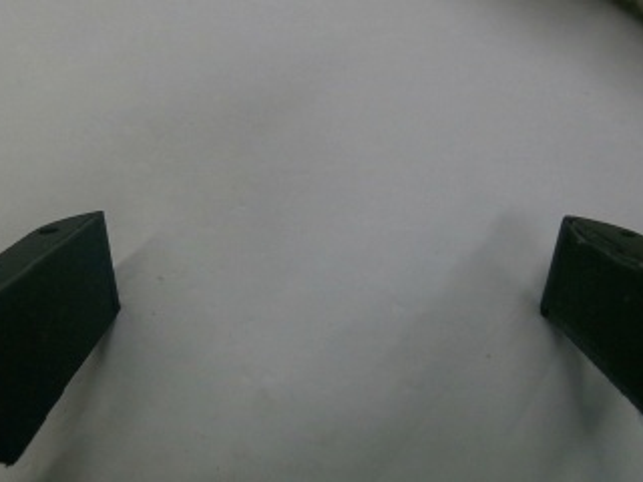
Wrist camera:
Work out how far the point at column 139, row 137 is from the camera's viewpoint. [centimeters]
11.1 centimeters
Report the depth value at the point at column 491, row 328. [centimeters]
9.7 centimeters
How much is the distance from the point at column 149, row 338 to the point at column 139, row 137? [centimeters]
5.3 centimeters
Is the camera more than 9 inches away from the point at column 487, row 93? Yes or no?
No
